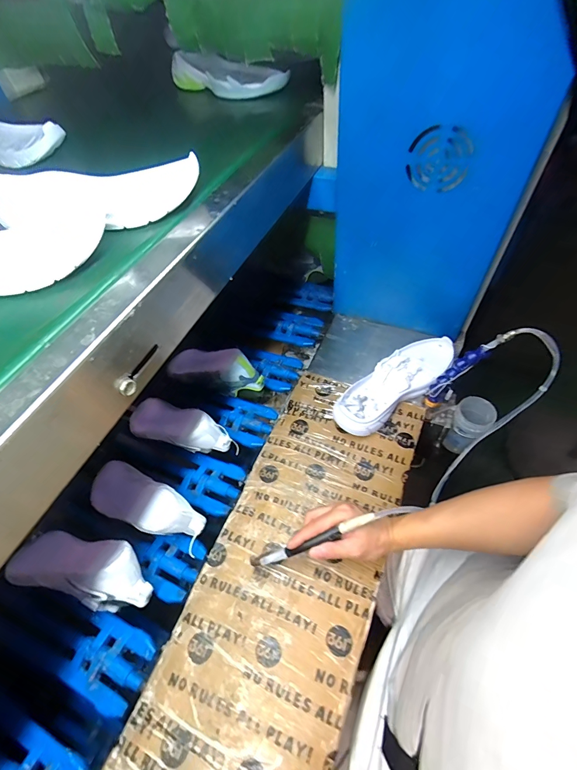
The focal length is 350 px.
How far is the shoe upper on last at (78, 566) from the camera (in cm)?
52.2
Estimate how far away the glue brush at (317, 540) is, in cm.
47.2
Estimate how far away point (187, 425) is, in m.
0.62
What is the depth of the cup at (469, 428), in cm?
73.2
